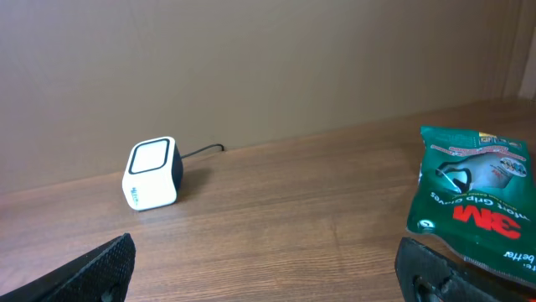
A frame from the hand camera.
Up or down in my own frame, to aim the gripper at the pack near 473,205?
Down.
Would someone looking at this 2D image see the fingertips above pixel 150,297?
Yes.
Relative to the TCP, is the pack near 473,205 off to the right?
Yes.
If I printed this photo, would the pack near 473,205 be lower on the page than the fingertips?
No.
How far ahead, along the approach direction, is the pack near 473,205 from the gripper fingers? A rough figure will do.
About 0.17 meters.
